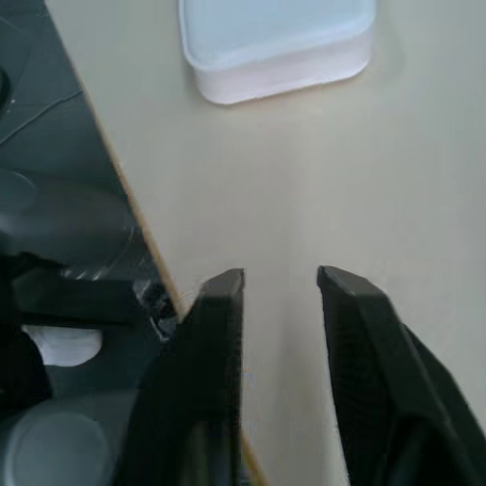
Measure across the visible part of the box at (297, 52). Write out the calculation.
Actual size ~ 8.0 cm
Opposite edges: (183, 52), (371, 52)
Size in pixels = 371 - 183 = 188 px
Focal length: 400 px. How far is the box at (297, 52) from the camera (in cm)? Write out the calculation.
Depth = focal length * actual size / size in pixels = 400 * 8.0 / 188 = 17.0 cm
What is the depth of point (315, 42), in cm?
15.9
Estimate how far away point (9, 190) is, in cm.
34.8
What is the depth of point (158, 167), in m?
0.18
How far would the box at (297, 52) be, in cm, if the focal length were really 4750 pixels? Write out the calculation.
Depth = focal length * actual size / size in pixels = 4750 * 8.0 / 188 = 202.1 cm
